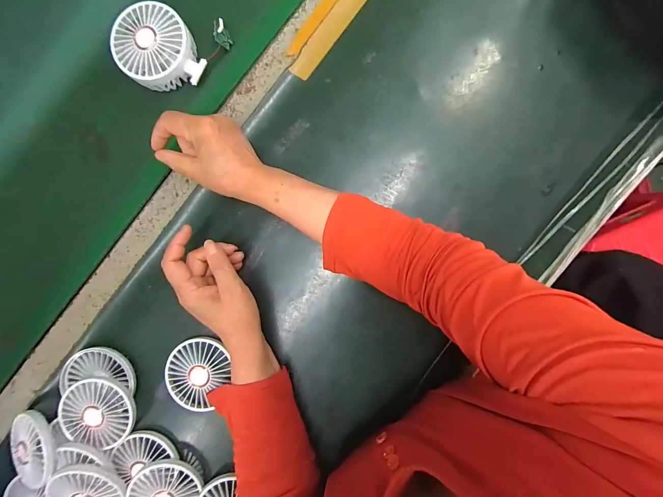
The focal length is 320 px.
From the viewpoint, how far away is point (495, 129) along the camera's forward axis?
38.5cm

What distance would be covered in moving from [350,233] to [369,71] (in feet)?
0.67

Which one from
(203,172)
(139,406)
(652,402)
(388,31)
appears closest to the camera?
(652,402)

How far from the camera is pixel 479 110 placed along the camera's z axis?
1.261 feet

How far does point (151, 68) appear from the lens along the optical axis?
0.38m

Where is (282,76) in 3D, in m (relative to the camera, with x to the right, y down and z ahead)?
(-0.059, -0.207, 0.389)

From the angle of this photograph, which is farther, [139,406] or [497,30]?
[139,406]

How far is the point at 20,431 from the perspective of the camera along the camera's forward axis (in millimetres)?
404

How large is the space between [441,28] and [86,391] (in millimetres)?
615

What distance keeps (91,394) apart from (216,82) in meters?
0.42

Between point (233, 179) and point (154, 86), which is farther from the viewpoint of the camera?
point (154, 86)

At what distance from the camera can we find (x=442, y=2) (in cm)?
37.4

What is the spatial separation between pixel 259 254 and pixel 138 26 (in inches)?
11.55

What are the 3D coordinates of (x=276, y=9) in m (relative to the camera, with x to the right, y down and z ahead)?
(-0.070, -0.302, 0.409)

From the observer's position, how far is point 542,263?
376 mm

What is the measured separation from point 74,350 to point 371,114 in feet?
1.59

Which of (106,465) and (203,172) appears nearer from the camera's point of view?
(203,172)

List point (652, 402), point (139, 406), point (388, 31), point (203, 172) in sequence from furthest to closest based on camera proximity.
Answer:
point (139, 406) → point (388, 31) → point (203, 172) → point (652, 402)

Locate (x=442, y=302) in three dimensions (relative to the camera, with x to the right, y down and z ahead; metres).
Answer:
(0.103, 0.050, 0.299)

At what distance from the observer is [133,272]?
16.17 inches

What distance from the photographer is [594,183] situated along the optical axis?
367mm

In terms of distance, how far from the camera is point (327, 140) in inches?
15.64

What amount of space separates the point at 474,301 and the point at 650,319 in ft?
1.63
